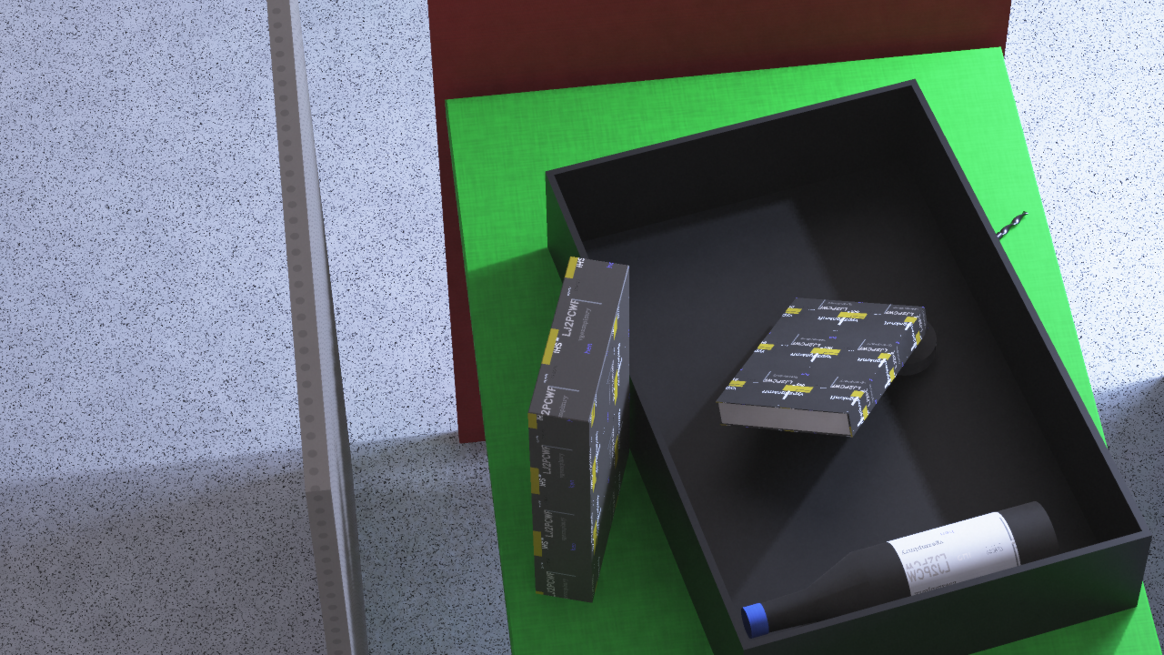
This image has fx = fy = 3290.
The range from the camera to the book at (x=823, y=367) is 11 feet.
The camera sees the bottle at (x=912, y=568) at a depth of 10 feet.
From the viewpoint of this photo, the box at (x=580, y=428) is 10 feet away.
